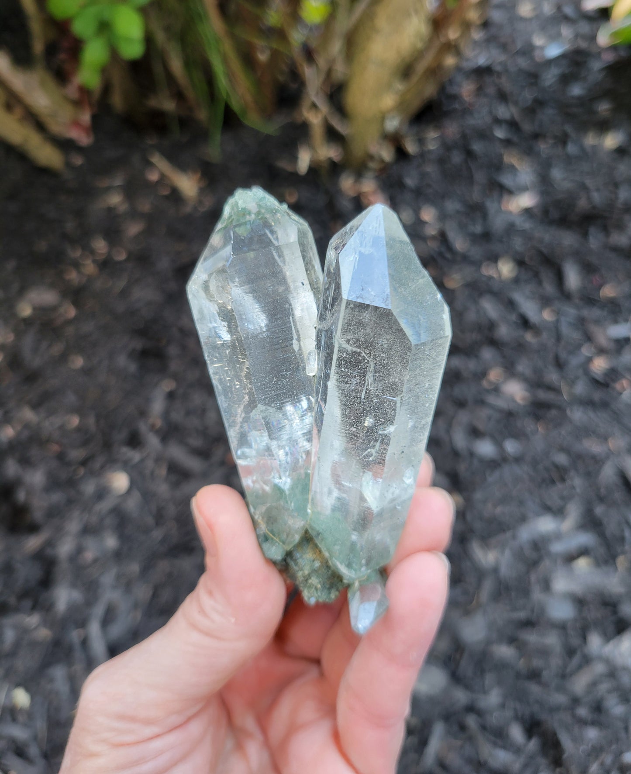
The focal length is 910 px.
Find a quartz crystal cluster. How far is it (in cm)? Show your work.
Pixel: (320, 386)
Edge pixels: (286, 207), (358, 631)
Size in pixels = √((358 - 286)² + (631 - 207)²) = 430 px
Physical size ≈ 10.2 cm
Depth = focal length × physical size / size in pixels = 910 × 10.2 / 430 = 21.6 cm
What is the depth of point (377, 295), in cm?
19.7
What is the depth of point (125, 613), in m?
0.285
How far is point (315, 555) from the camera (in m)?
0.229
